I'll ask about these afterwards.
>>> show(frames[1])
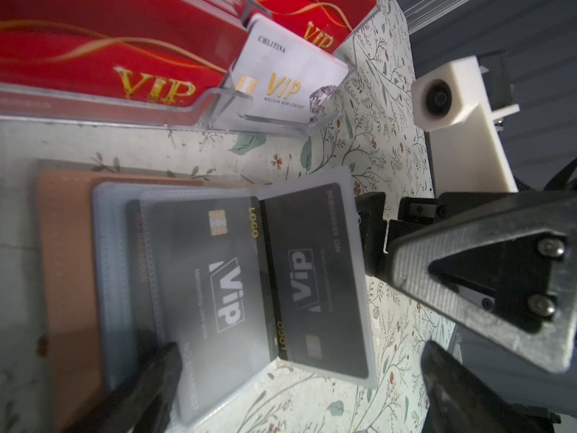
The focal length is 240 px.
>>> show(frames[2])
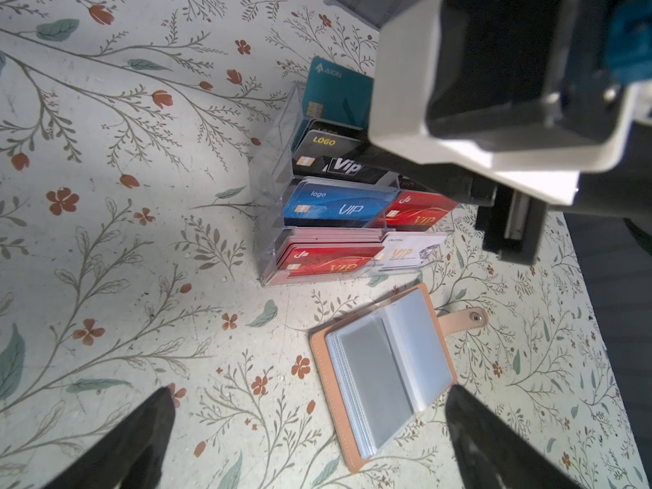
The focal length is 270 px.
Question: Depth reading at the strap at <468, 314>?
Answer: 31.9 cm

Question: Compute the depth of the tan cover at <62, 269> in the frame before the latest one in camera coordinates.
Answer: 8.4 cm

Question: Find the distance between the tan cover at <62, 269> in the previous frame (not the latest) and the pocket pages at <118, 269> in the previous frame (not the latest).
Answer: 1.5 cm

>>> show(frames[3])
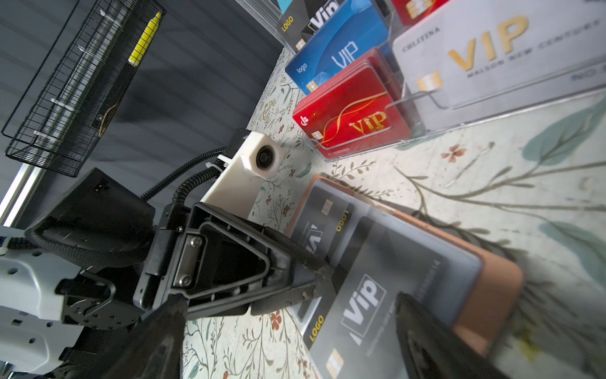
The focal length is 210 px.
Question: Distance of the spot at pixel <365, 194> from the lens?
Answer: 16.1 cm

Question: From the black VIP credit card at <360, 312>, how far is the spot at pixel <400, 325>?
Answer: 2.9 cm

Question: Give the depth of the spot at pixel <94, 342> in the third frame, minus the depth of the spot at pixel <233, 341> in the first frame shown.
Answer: 17.3 cm

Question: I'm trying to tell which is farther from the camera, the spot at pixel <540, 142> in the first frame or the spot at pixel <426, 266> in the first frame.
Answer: the spot at pixel <540, 142> in the first frame

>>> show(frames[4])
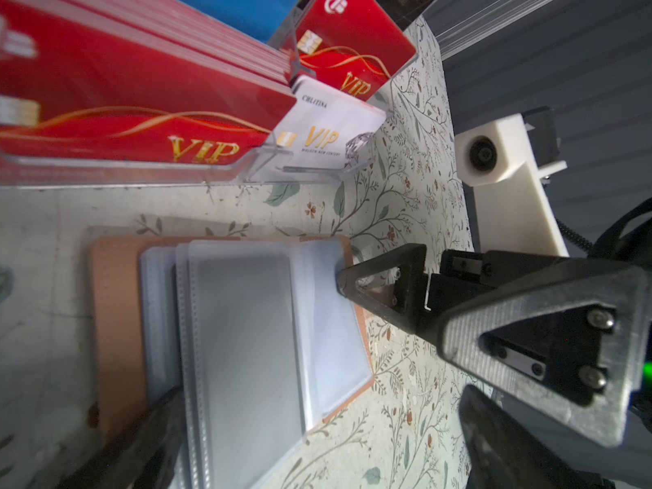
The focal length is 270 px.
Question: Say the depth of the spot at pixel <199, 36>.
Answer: 7.3 cm

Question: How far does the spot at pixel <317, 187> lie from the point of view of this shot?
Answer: 19.6 cm

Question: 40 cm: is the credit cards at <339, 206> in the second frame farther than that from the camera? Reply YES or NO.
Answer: NO

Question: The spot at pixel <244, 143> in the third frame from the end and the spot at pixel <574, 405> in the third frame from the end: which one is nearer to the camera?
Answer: the spot at pixel <244, 143> in the third frame from the end

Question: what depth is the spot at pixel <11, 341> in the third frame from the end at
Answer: 13.7 cm

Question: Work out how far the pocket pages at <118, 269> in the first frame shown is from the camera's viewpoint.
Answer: 9.1 cm

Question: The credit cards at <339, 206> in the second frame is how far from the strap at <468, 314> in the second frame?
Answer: 20.7 cm

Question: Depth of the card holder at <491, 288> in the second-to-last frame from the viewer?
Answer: 8.3 cm

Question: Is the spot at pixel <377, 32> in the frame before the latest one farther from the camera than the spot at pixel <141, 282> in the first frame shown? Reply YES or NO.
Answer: YES

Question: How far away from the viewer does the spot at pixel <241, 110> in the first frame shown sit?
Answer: 13.3 cm

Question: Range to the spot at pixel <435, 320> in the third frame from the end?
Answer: 31.7 cm

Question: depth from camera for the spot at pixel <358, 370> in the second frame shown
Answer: 23.6 cm

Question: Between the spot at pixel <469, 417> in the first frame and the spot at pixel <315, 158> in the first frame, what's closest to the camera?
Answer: the spot at pixel <469, 417> in the first frame

